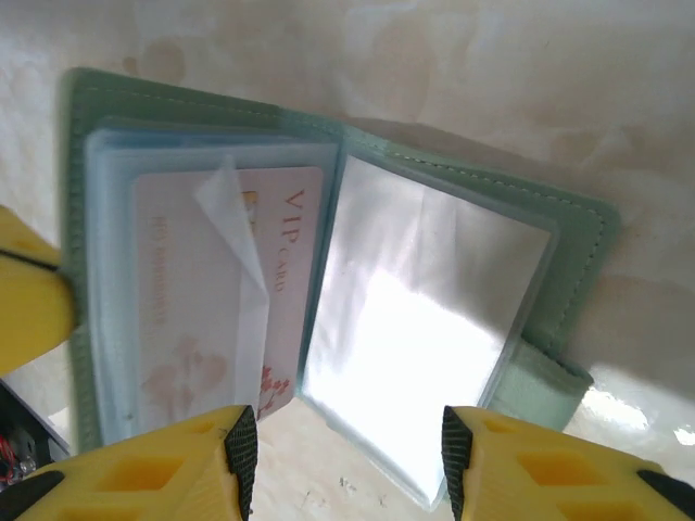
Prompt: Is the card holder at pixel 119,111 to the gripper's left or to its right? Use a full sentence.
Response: Measured against the claw, the card holder at pixel 119,111 lies left.

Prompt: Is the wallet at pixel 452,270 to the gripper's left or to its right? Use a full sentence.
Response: Measured against the claw, the wallet at pixel 452,270 lies right.

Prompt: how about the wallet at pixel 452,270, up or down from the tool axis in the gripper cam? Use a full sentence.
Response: Seen from the hand camera, aiming at the wallet at pixel 452,270 calls for a shift up.

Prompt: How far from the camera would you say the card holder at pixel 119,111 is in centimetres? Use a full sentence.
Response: The estimated depth of the card holder at pixel 119,111 from the camera is 8.5 cm.

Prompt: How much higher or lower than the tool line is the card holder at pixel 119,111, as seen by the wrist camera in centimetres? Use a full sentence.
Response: According to the wrist camera, the card holder at pixel 119,111 sits relative to the claw's center line at 6.3 cm up.

